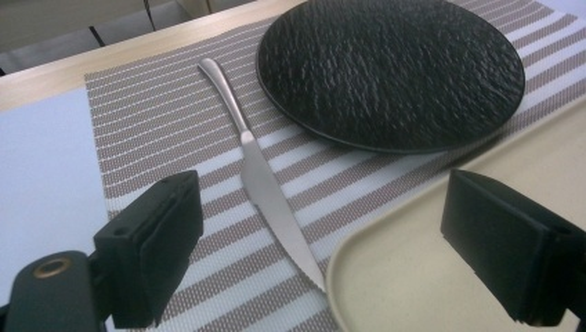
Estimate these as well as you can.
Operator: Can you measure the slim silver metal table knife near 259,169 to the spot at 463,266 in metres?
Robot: Approximately 0.136 meters.
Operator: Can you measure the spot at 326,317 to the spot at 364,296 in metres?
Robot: Approximately 0.022 meters.
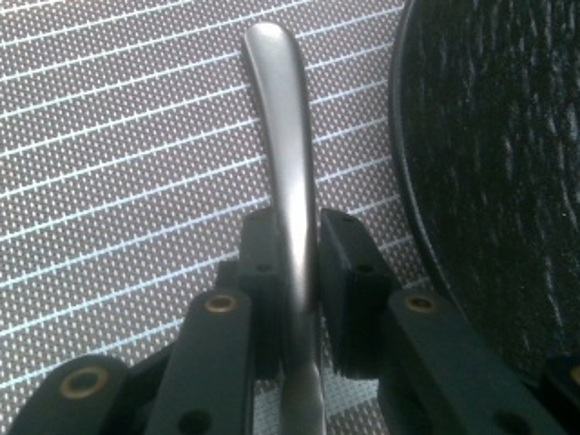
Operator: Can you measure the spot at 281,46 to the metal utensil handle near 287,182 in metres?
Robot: Approximately 0.045 meters.
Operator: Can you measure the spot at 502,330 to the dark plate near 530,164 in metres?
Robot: Approximately 0.051 meters.
